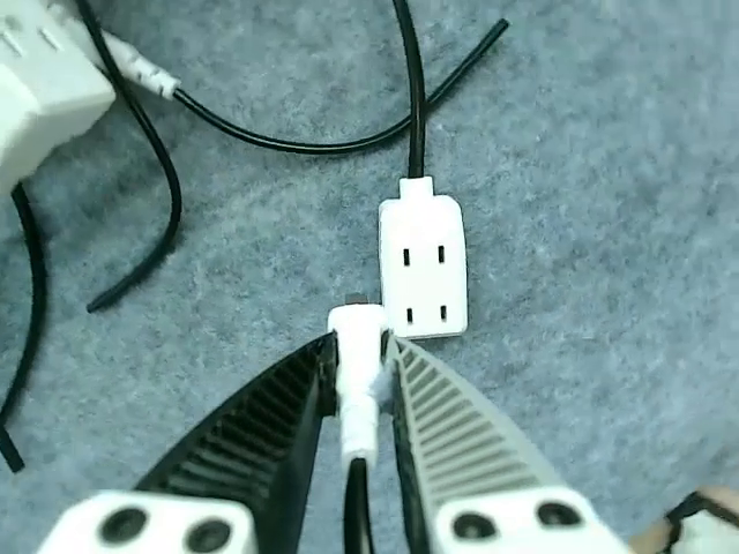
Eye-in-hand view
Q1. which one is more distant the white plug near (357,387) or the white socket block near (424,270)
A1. The white socket block

